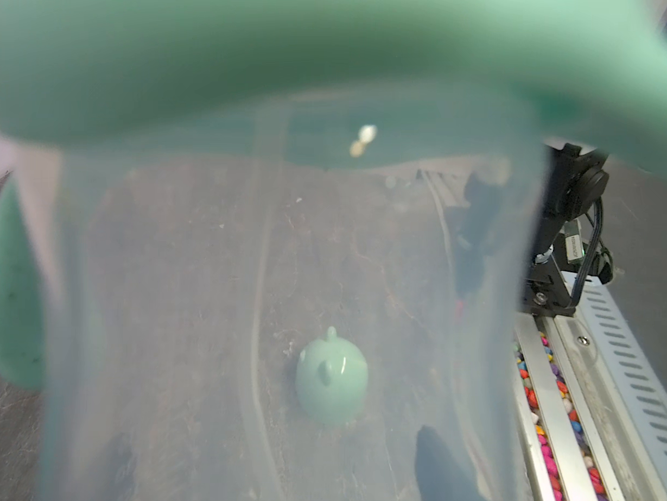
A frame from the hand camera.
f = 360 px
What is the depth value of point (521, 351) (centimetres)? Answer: 39.7 centimetres.
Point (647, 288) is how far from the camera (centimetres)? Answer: 48.3 centimetres.
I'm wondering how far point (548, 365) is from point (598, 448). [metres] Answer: 0.071 metres.
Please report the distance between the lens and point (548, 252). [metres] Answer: 0.441 metres.
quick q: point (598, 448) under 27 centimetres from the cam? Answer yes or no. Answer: No.
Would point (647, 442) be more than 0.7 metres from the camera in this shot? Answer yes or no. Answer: No.
